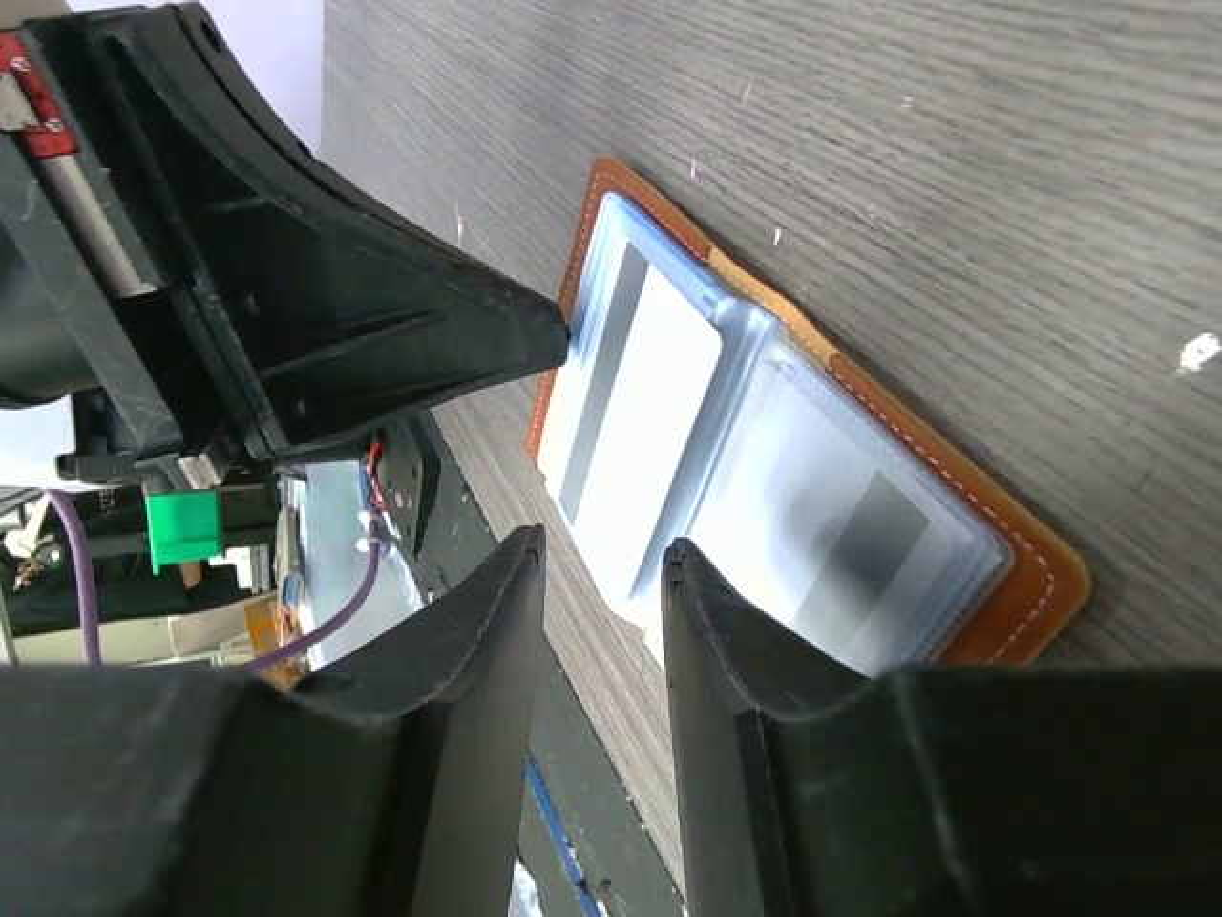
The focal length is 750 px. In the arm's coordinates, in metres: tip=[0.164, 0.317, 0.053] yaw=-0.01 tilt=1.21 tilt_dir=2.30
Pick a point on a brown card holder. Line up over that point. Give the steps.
Brown card holder: at (1041, 593)
Spot straight below the gripper: (728, 531)
Offset right in the picture ~ 0.068 m
Offset up in the picture ~ 0.004 m
Picture right, in the arm's axes = (cos(yaw), sin(yaw)) = (cos(-0.01), sin(-0.01)) = (1.000, -0.010)
Picture up, in the arm's axes = (-sin(yaw), cos(yaw)) = (0.010, 1.000)
Move = offset right * picture right + offset up * picture up = 0.068 * (1.000, -0.010) + 0.004 * (0.010, 1.000) = (0.068, 0.003) m
Goal = tip + move = (0.164, 0.317) + (0.068, 0.003) = (0.232, 0.320) m
Length of the move = sqrt(0.068**2 + 0.003**2) = 0.068 m
Lined up to begin with (within 0.02 m)? 0.068 >= 0.02, so no
